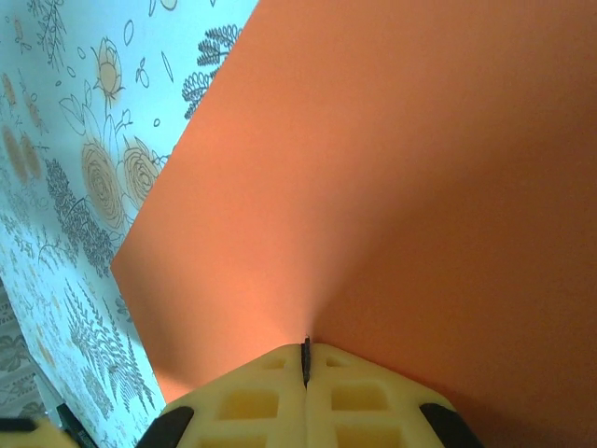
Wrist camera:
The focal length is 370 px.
Query: Report the depth value at the paper at (373,178).
Result: About 2.7 in from the camera.
Query: between the surface at (506,84) and the surface at (376,323) which is further from camera
Result: The surface at (376,323), by depth.
Query: Depth comparison between the surface at (35,98) and the surface at (326,137): which is farther?
Result: My answer is the surface at (35,98).
Query: How far off is the surface at (391,330) from whoever took this picture?
Result: 3.0 in.
Query: So which is further, the surface at (156,102) or the surface at (249,405)?
Result: The surface at (156,102) is the more distant one.
Query: How far is the paper at (373,178) away from the surface at (326,137)?
Result: They're about 0.5 in apart.
Query: What's the length of the vector from the surface at (156,102) to the surface at (391,330)?
Result: The distance is about 3.7 in.
Query: Can you measure the surface at (376,323) to the surface at (506,84)?
Result: Best guess: 2.0 in.
